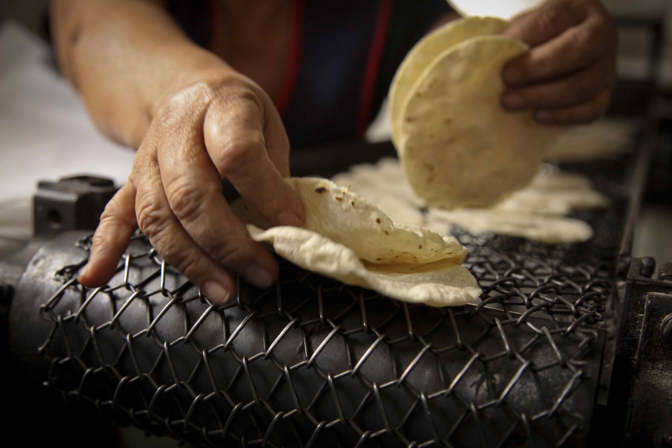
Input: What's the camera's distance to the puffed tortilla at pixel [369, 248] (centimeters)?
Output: approximately 32.8cm
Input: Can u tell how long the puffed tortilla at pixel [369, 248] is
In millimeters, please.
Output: approximately 130mm
